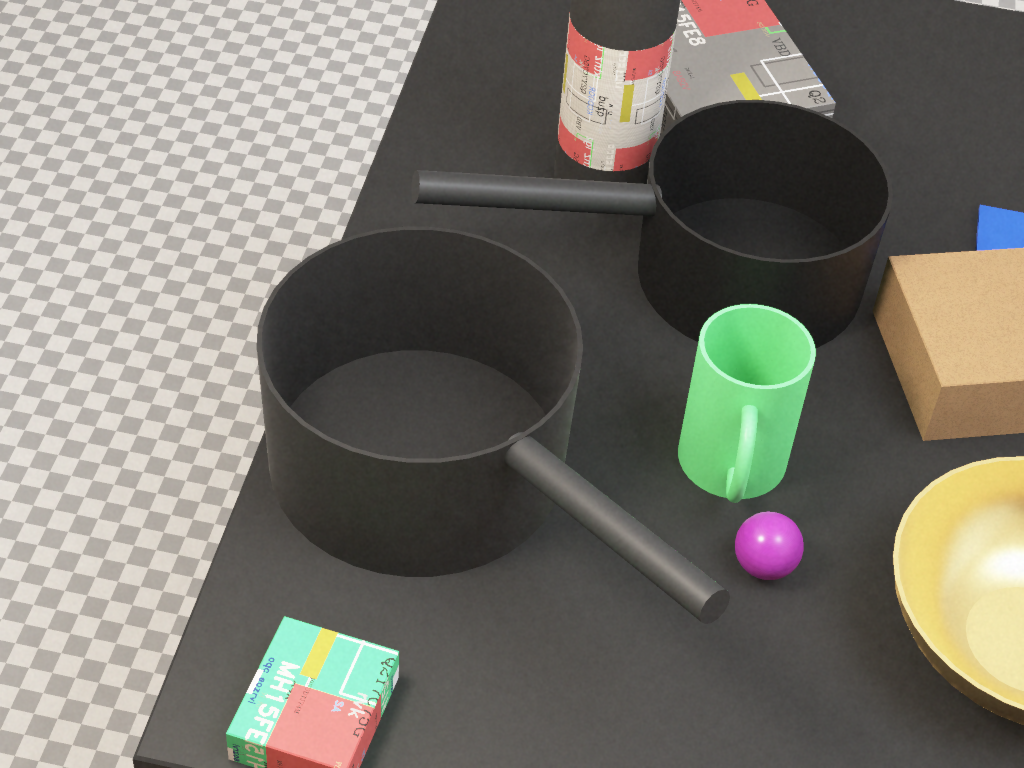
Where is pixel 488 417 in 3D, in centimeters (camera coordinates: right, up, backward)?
(-1.6, -2.2, -124.0)

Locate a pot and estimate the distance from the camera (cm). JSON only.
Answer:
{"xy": [435, 388], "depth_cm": 125.5}

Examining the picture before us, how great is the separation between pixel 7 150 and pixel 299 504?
4.843 ft

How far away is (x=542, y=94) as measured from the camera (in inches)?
58.29

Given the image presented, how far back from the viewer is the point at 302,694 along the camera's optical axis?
105.7 centimetres

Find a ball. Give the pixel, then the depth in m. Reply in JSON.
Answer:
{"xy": [769, 545], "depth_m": 1.138}

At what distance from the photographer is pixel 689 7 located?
4.929 ft

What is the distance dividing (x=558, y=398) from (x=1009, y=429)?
313 mm

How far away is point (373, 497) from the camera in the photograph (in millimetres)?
1096

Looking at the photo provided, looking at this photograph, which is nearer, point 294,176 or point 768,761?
point 768,761

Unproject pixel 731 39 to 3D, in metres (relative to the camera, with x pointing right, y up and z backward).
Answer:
(0.175, 0.275, -1.477)

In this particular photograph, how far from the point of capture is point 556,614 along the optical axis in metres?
1.140

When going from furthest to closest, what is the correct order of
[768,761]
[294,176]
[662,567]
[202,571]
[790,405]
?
[294,176] > [202,571] > [790,405] > [768,761] > [662,567]

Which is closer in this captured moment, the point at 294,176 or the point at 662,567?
the point at 662,567

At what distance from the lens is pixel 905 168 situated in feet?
4.741

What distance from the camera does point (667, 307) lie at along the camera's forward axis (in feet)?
4.286

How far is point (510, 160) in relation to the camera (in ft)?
4.673

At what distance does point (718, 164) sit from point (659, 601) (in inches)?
14.91

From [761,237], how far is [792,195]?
4.4cm
